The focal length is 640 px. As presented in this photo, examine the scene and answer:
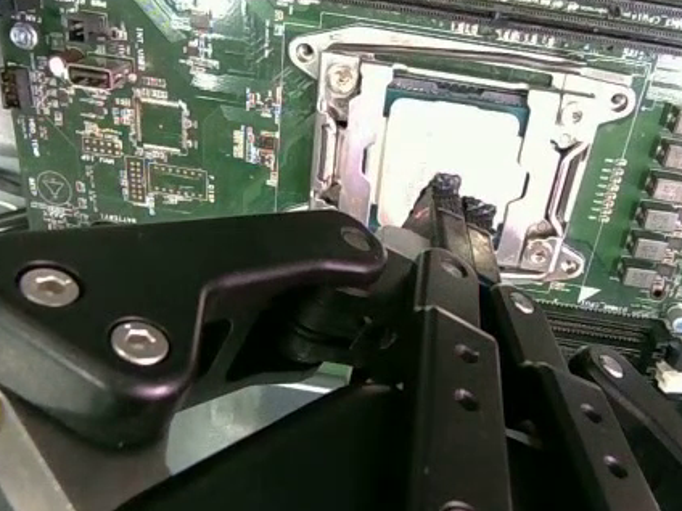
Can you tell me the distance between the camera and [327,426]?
0.079m

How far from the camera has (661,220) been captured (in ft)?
0.622

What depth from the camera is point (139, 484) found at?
0.070m

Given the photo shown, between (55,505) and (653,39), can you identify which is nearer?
(55,505)

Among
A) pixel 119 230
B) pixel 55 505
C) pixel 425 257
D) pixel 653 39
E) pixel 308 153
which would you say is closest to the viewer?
pixel 55 505

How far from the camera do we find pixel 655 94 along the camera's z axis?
18.0 centimetres

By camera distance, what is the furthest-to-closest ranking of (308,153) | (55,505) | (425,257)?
(308,153) → (425,257) → (55,505)

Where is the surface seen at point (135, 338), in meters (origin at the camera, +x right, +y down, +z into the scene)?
(-0.023, 0.009, 0.074)

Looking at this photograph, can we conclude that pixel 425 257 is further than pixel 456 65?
No

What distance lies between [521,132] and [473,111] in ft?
0.053

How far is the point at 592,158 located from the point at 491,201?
34 millimetres

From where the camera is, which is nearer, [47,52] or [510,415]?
[510,415]

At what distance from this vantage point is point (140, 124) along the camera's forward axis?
0.698 ft

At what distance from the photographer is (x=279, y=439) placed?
74 millimetres

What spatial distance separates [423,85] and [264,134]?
2.10 inches

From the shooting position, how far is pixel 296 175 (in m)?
0.211

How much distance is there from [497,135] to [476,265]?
0.224 ft

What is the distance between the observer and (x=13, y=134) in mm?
239

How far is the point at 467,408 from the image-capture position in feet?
0.267

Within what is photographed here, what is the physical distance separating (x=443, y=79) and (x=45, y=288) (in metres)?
0.139

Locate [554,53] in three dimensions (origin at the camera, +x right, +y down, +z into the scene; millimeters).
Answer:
(61, -58, 179)

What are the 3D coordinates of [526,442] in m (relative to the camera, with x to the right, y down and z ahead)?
(0.027, 0.027, 0.089)

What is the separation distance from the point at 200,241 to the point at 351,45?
11.3cm
